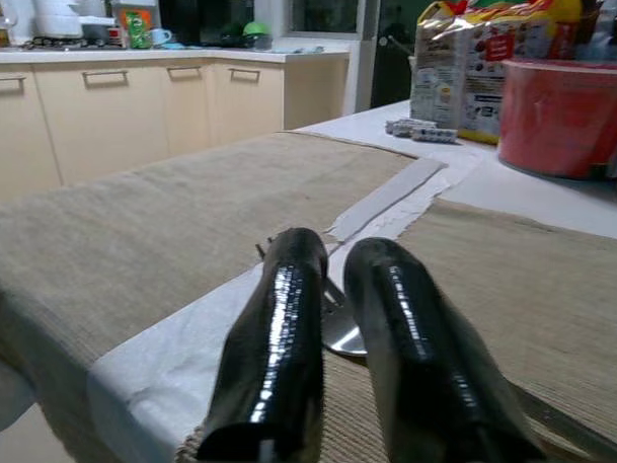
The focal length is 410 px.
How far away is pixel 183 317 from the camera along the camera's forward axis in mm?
156

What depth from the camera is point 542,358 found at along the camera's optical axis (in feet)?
0.47

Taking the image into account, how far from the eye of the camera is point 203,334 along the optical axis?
0.15 meters

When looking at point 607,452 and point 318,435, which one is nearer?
point 318,435

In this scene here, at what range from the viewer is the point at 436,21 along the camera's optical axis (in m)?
0.45

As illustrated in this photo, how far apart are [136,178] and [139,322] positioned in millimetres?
164

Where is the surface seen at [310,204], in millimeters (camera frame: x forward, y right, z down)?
(263, 2, -18)

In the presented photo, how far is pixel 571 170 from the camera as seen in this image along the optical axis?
32.9 cm

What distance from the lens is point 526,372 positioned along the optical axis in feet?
0.45

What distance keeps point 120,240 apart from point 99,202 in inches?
2.26

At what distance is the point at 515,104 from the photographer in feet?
1.14

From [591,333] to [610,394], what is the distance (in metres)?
0.03

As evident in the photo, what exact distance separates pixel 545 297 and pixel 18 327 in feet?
0.71

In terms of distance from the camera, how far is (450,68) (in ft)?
1.46

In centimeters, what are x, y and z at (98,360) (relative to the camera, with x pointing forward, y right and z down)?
(13.5, -7.0, 4.3)

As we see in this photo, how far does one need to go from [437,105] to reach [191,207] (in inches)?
13.32

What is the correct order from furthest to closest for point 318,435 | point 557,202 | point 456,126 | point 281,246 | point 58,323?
point 456,126 > point 557,202 > point 58,323 > point 281,246 > point 318,435

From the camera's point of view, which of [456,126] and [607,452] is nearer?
[607,452]

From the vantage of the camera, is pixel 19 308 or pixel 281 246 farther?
pixel 19 308

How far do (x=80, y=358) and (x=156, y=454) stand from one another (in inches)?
1.81

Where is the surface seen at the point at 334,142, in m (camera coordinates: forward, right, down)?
(0.411, 0.027, -0.090)

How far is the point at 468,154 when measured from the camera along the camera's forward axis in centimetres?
39.8

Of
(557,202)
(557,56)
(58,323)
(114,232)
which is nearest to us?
(58,323)
